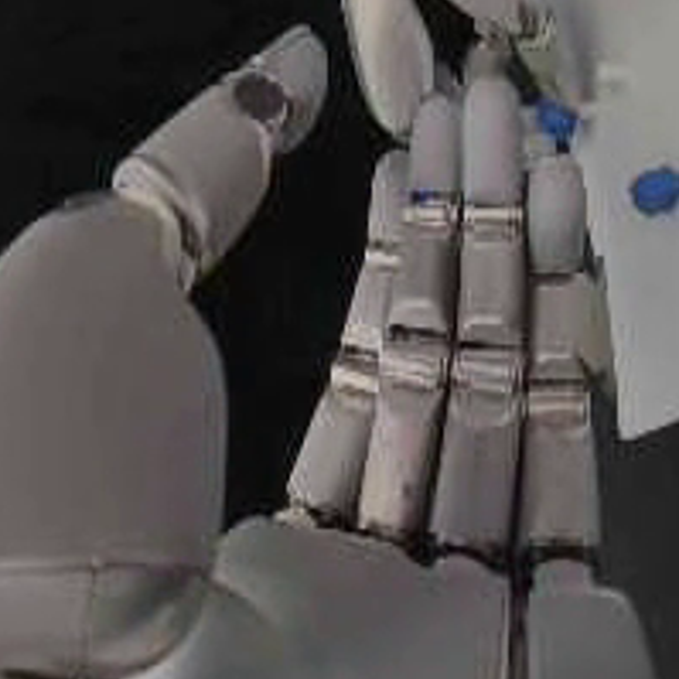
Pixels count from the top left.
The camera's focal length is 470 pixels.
From this vantage point, how far off is the point at 629,243?
23.5 cm
Which is nearer in depth, the point at 653,571 or the point at 114,131?
The point at 653,571
Check whether the distance from the camera to the point at 639,301 exceeds 30 cm. (Y/N)
N
Which is nearer to us in this shot, the point at 124,49 or the point at 615,203?
The point at 615,203
